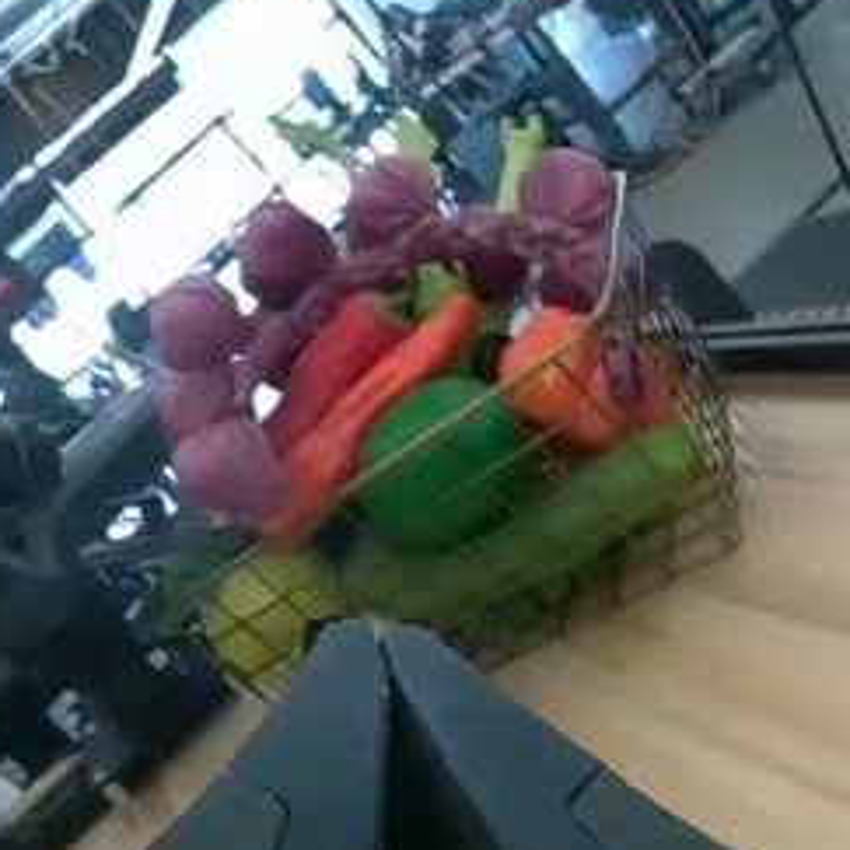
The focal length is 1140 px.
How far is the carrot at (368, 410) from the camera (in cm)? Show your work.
Real size ≈ 14.2 cm
Endpoints: (267, 533), (464, 296)
Size in the image = sqrt((464 - 267)^2 + (533 - 296)^2) = 308 px
Depth = focal length * real size / size in the image = 1140 * 14.2 / 308 = 52.6 cm
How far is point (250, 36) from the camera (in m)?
4.898
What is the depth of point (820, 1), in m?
4.121
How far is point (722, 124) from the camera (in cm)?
448.7
